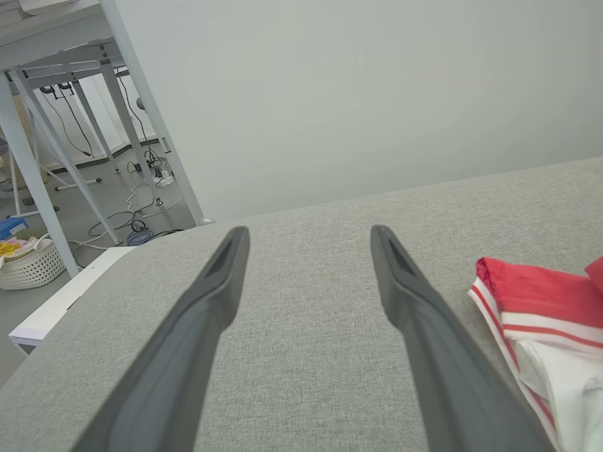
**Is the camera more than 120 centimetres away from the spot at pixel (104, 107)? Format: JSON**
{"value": true}

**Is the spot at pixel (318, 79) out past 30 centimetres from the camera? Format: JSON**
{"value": true}

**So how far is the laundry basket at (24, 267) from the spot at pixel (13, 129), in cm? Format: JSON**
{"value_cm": 54.3}

